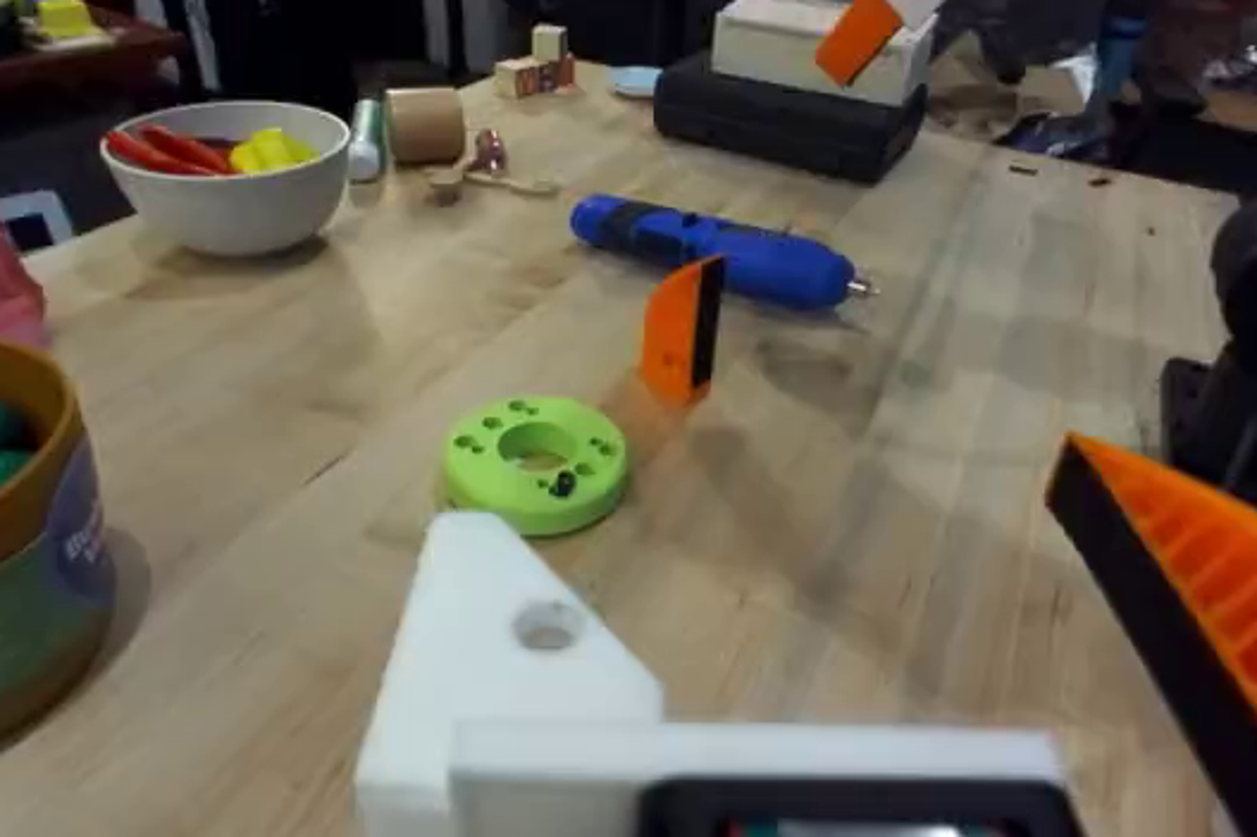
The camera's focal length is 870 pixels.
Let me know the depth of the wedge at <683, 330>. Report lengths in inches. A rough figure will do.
19
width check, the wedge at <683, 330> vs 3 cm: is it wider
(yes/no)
yes
